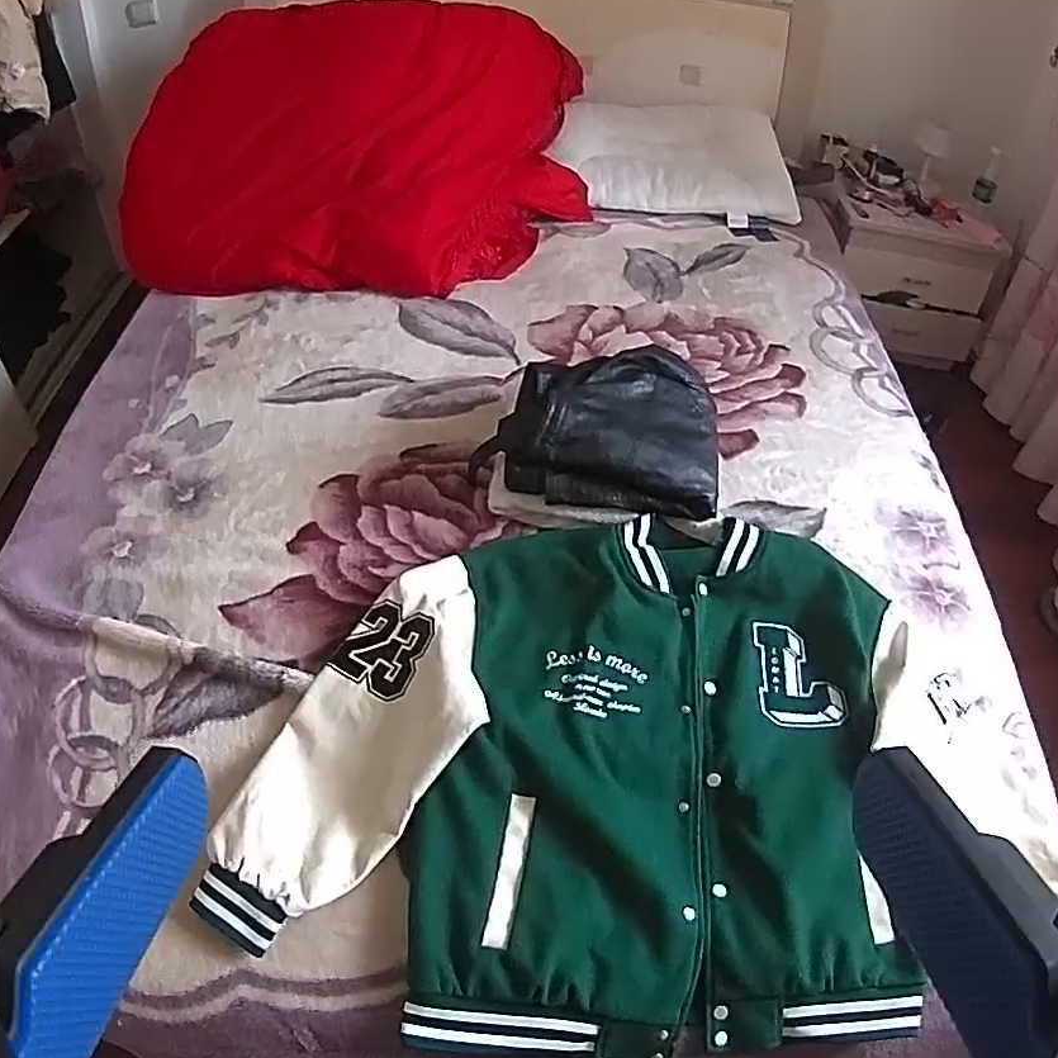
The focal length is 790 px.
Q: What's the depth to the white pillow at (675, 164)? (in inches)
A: 52.3 inches from the camera.
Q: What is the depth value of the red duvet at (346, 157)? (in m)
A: I'd say 1.101 metres.
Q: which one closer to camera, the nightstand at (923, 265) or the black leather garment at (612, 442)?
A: Going with the black leather garment.
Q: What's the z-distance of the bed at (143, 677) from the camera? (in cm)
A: Somewhere near 68.3 centimetres.
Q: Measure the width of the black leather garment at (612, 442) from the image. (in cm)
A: Looks like 22.6 centimetres.
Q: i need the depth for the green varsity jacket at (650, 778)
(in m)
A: Roughly 0.617 metres from the viewpoint.
